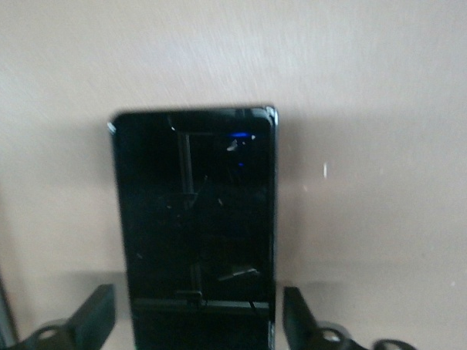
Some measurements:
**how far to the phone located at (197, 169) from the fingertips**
77 millimeters

